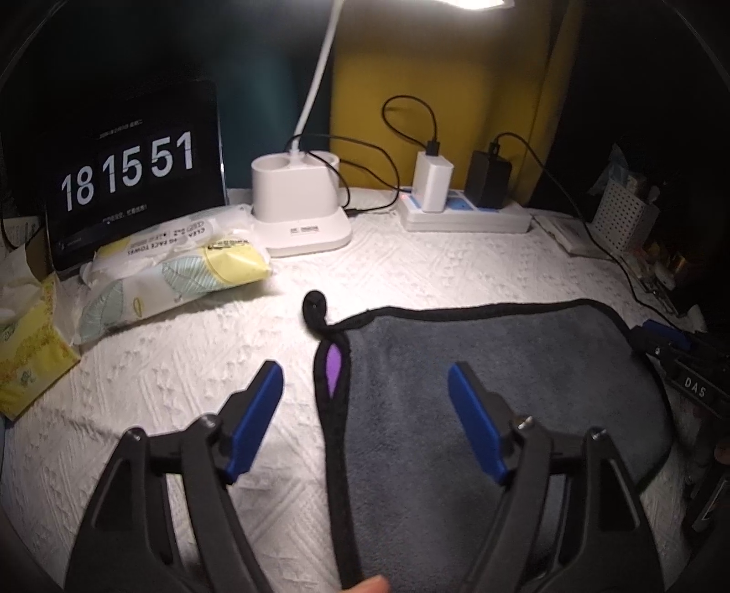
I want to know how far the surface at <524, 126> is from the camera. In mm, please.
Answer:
280 mm
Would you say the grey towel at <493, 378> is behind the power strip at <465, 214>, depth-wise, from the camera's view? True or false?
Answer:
false
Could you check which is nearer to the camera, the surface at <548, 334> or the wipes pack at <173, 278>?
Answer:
the wipes pack at <173, 278>
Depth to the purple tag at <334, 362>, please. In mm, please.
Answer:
175 mm
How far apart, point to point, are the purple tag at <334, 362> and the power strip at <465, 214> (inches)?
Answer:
9.3 in
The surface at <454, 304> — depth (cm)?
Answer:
22.8 cm
